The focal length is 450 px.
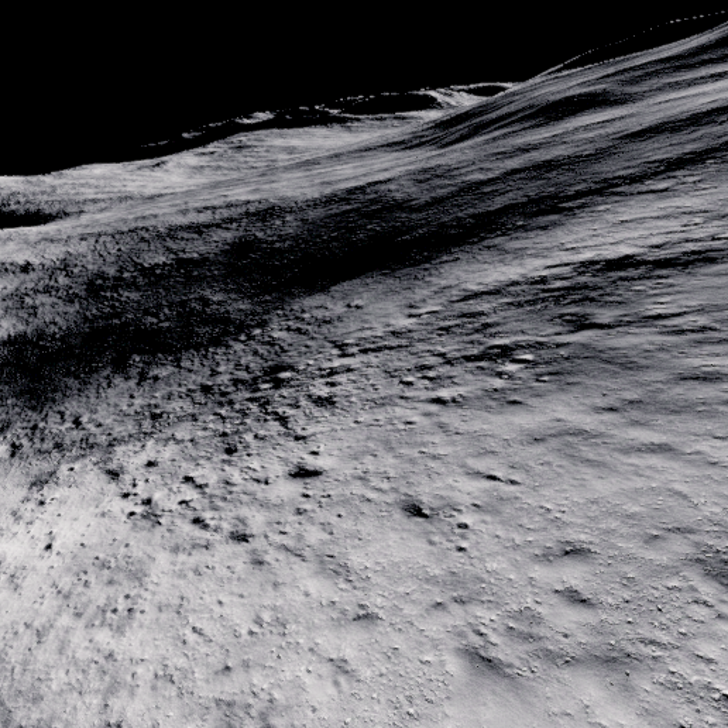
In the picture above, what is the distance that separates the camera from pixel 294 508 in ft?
42.9

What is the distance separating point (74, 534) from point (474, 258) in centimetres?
2947

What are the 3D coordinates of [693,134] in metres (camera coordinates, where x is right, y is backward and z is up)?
(29.17, -42.50, 20.45)

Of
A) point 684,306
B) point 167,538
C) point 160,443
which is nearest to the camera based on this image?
point 167,538

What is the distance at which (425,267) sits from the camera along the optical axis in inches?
1446

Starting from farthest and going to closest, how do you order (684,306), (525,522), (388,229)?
(388,229) > (684,306) > (525,522)

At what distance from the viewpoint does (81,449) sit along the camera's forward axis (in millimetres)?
26797

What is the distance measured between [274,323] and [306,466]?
81.7ft

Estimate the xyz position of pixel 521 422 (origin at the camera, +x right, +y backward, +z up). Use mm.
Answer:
(4579, -13687, -1728)

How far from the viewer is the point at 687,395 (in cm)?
1247

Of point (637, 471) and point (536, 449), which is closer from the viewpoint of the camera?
point (637, 471)

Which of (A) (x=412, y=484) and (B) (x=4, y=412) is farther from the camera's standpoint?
(B) (x=4, y=412)

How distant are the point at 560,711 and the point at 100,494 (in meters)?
19.2

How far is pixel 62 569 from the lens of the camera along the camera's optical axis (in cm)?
1369

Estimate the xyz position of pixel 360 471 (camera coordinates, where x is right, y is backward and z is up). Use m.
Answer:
(-0.16, -13.88, -3.31)

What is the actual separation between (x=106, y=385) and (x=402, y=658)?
125ft

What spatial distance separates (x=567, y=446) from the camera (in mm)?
11951

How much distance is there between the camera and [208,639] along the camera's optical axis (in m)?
9.12

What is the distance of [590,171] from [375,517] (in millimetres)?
43516

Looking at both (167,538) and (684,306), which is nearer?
(167,538)

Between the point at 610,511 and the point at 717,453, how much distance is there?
2860 mm

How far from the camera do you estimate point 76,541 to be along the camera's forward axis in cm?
1538

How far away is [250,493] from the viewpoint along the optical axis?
1483 centimetres
